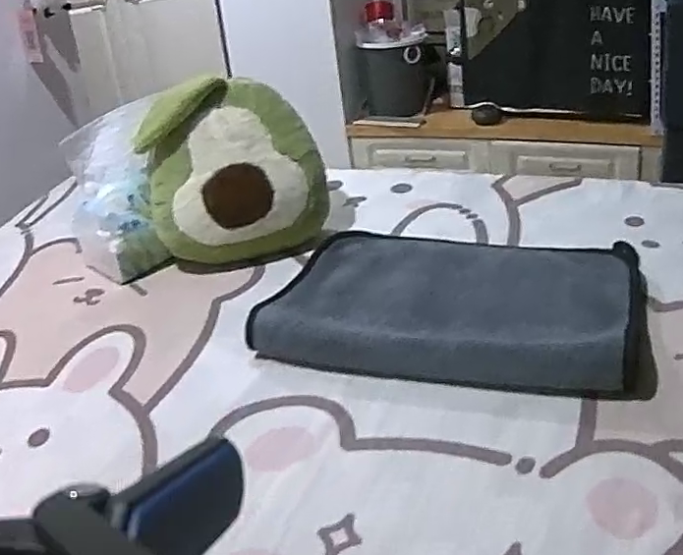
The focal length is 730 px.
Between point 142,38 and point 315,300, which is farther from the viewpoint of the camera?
point 142,38

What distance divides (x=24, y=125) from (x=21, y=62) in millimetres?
120

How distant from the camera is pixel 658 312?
548 millimetres

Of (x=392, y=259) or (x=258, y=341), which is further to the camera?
(x=392, y=259)

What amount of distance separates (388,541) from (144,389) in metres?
0.258

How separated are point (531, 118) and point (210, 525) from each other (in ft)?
7.763

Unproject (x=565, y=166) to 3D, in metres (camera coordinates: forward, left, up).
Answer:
(2.264, -0.716, 0.362)

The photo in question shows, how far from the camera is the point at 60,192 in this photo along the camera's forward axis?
0.990 m

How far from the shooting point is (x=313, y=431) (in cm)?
50.4

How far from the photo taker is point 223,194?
2.274ft

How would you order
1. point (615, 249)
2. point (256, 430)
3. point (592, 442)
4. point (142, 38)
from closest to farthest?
point (592, 442), point (256, 430), point (615, 249), point (142, 38)

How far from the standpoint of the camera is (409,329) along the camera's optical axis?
55.9 cm

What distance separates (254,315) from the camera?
0.578 meters

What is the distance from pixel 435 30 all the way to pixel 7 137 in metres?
1.705

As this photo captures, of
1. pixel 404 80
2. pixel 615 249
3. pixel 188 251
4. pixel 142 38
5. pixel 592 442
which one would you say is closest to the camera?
pixel 592 442

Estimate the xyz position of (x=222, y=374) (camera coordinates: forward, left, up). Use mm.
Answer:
(576, 96, -76)

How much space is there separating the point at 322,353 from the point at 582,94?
1.938m

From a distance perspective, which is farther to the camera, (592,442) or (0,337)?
(0,337)

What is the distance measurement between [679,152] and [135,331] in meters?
1.080

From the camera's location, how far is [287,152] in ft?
2.322

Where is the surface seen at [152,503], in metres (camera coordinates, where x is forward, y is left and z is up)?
(0.103, 0.029, -0.033)

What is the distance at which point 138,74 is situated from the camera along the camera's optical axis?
2.760 m

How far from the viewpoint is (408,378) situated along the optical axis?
1.748 ft
